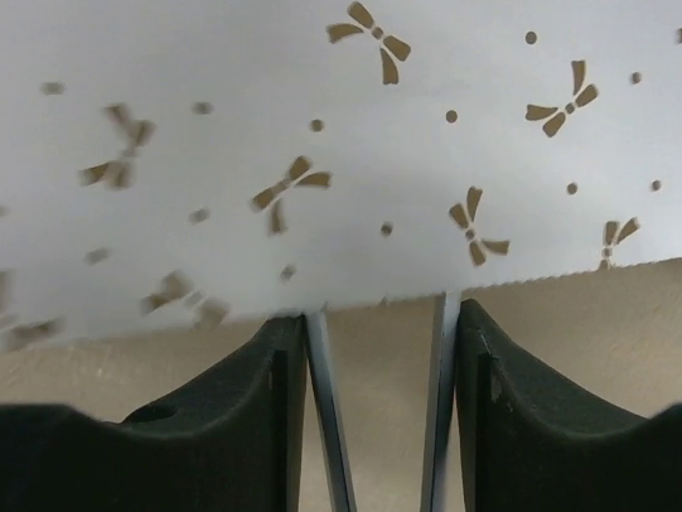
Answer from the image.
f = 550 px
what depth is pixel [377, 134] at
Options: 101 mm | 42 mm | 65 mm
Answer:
101 mm
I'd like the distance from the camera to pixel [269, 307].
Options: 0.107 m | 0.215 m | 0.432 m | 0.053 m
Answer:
0.107 m
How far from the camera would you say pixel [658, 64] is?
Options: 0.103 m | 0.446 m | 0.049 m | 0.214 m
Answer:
0.103 m
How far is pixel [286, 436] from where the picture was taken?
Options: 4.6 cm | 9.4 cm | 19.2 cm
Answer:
9.4 cm
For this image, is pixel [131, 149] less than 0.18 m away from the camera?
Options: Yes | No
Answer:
Yes
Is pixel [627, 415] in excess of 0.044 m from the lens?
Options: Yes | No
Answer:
Yes
